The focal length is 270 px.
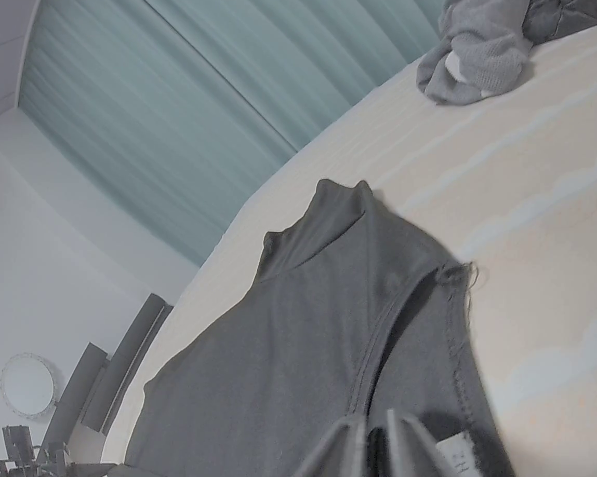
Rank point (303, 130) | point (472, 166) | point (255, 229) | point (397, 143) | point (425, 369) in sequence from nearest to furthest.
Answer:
1. point (425, 369)
2. point (472, 166)
3. point (397, 143)
4. point (255, 229)
5. point (303, 130)

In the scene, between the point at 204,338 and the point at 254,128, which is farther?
the point at 254,128

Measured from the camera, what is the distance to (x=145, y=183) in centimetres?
222.5

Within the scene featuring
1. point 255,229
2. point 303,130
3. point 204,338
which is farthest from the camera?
point 303,130

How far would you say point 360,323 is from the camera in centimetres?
14.1

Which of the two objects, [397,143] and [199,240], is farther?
[199,240]

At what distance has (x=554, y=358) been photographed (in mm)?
57

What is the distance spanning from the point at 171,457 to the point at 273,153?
5.476ft

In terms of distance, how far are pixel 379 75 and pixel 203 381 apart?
146.8cm

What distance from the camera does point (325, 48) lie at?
124.0 cm

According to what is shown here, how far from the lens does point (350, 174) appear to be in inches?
14.41

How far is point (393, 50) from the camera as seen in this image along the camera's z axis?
114.8 centimetres

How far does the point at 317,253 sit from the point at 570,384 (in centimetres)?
21.9

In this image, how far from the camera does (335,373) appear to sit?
0.433ft

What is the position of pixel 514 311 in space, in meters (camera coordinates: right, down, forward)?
(0.083, 0.027, 0.080)

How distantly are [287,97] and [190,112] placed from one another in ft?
2.222

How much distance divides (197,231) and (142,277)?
0.649 metres

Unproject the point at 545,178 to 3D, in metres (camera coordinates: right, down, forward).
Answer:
(0.129, -0.038, 0.105)

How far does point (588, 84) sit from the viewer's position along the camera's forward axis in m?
0.114

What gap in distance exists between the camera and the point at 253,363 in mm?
212

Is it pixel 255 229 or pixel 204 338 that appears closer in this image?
pixel 204 338

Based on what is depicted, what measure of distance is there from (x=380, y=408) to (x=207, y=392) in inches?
8.42

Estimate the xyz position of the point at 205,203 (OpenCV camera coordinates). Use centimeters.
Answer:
(-74.9, -28.3, 219.6)
